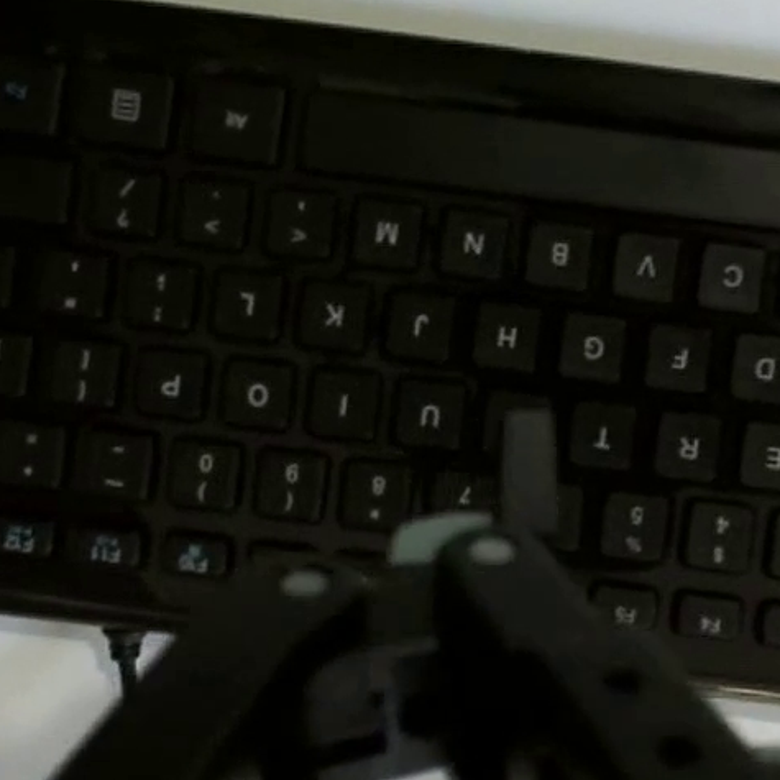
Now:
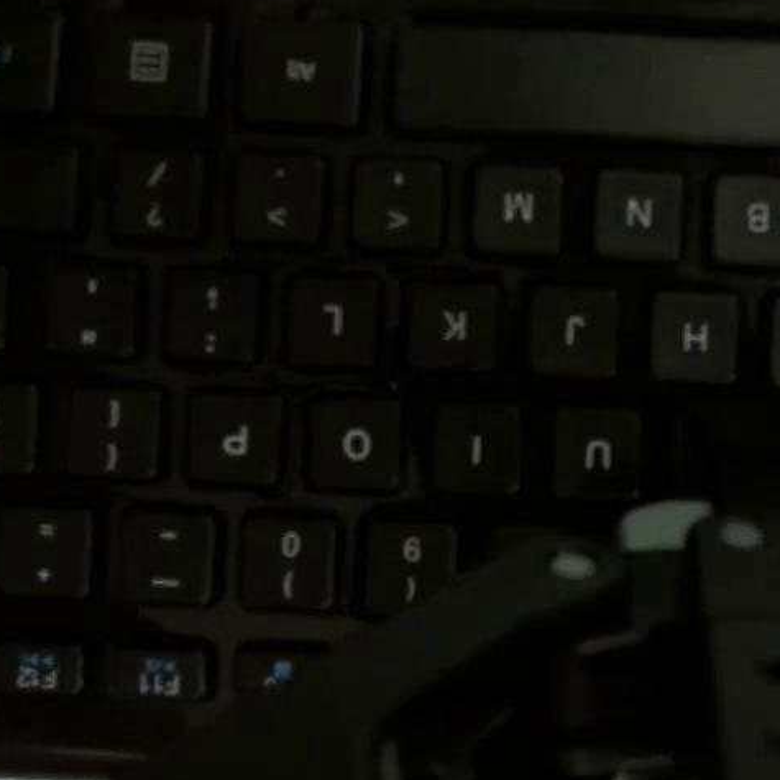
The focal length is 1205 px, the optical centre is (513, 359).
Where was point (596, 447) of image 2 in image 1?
[429, 410]
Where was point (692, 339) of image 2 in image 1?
[504, 338]
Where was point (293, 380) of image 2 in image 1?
[216, 344]
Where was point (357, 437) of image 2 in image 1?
[258, 390]
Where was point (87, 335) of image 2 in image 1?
[69, 301]
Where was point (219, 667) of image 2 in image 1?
[150, 545]
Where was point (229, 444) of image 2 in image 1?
[166, 387]
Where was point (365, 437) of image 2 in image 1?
[264, 390]
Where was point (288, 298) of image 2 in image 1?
[216, 285]
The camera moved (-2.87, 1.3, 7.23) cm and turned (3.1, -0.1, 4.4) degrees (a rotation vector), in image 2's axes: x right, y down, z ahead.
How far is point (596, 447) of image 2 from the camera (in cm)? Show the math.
Match in image 1: (429, 410)
Lens distortion: small
Without the rotation = (429, 410) rotated by (-3.1, 0.1, -4.4) degrees = (437, 482)
Parallax in x = 437 - 596 = -159 px
Pixels from centre = 437 - 513 = -76 px
Depth = (focal length * move right - pixels from centre * move ahead) / parallax = (1205 * (-2.87) - (-76) * 7.23) / (-159) = (-3458.35 - (-549.48)) / (-159) = -2908.87 / (-159) = 18.3 cm
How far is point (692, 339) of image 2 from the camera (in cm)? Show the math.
Match in image 1: (504, 338)
Lens distortion: small
Without the rotation = (504, 338) rotated by (-3.1, 0.1, -4.4) degrees = (507, 404)
Parallax in x = 507 - 692 = -185 px
Pixels from centre = 507 - 513 = -6 px
Depth = (focal length * move right - pixels from centre * move ahead) / parallax = (1205 * (-2.87) - (-6) * 7.23) / (-185) = (-3458.35 - (-43.38)) / (-185) = -3414.97 / (-185) = 18.5 cm
